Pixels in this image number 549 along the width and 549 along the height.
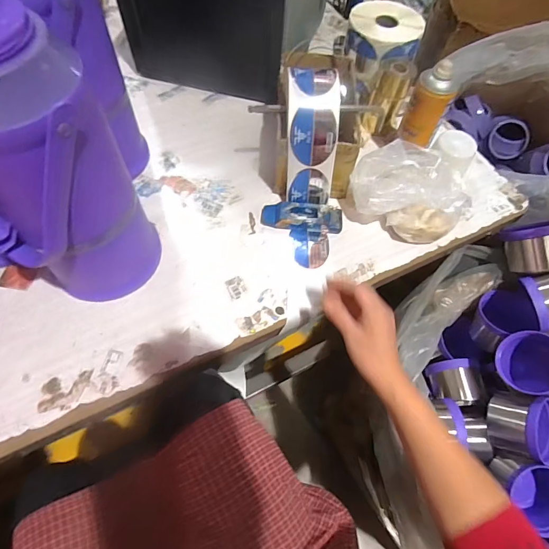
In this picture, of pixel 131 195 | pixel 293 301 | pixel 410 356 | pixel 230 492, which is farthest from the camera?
pixel 410 356

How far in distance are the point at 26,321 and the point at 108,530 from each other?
303 mm

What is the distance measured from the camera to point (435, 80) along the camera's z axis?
58.0 cm

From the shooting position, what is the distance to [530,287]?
670 millimetres

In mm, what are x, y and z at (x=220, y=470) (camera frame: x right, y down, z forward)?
(-61, 221, 420)

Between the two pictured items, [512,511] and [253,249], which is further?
[253,249]

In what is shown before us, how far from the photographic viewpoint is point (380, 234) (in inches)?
24.63

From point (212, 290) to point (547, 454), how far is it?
616 mm

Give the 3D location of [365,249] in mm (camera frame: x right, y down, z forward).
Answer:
(150, -41, 613)

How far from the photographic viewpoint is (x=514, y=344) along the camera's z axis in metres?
0.680

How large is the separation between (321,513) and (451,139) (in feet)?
2.071

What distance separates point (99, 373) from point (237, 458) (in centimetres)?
21.6

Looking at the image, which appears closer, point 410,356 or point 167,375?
point 167,375

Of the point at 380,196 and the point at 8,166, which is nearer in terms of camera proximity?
the point at 8,166

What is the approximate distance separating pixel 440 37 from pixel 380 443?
132.6cm

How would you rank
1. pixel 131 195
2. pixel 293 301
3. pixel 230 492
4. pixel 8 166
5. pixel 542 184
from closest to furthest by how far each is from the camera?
pixel 8 166 → pixel 230 492 → pixel 131 195 → pixel 293 301 → pixel 542 184

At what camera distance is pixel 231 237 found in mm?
616

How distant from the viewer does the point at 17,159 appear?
327 millimetres

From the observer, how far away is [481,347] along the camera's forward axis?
75.0cm

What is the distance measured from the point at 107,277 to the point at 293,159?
1.082 ft

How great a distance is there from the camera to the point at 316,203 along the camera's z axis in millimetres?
638

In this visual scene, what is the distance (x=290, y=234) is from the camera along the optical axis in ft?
2.022

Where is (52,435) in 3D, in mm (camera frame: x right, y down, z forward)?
(-280, 203, 471)
